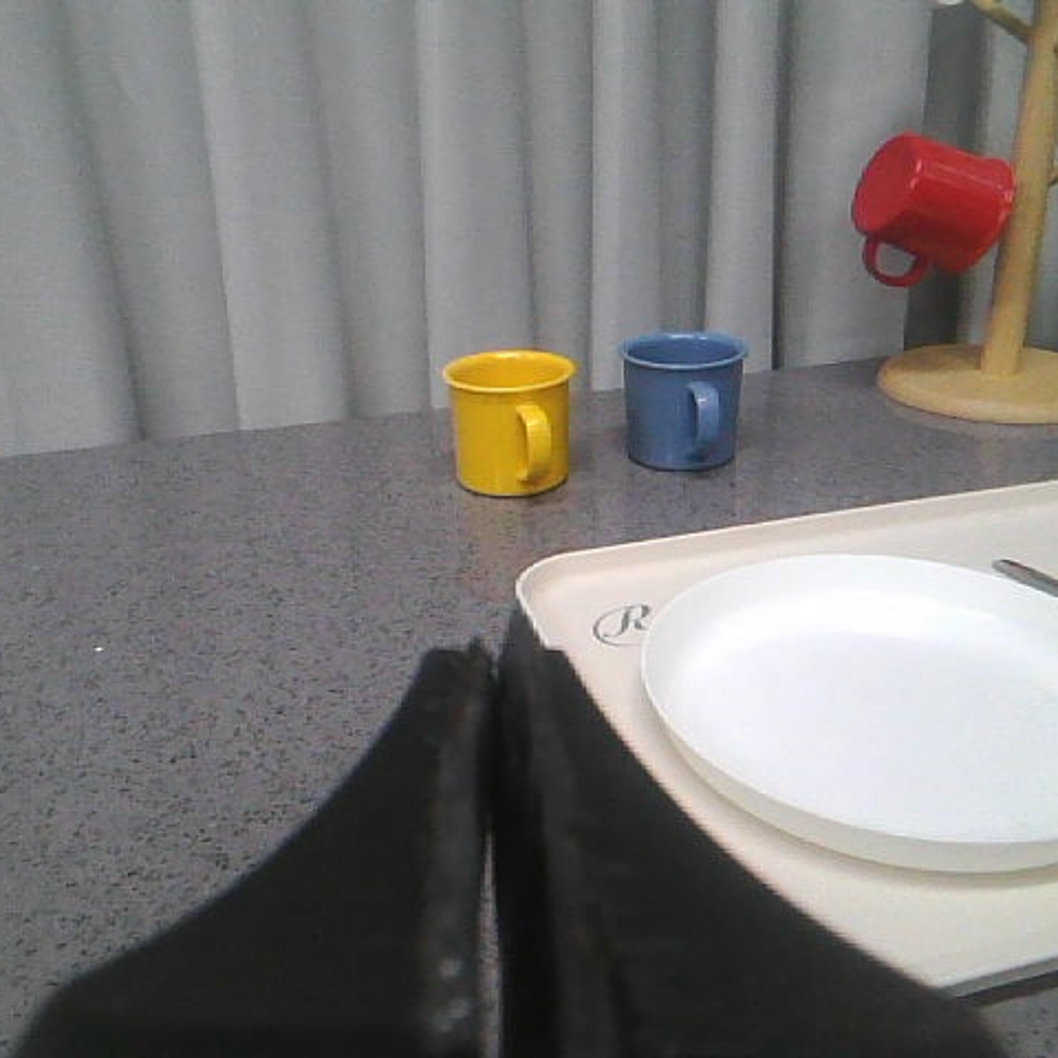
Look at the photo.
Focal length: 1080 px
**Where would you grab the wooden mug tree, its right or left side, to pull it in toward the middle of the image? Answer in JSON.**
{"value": "left"}

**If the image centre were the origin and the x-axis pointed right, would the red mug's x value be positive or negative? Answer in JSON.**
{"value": "positive"}

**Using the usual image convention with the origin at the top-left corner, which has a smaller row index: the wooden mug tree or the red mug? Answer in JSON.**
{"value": "the red mug"}

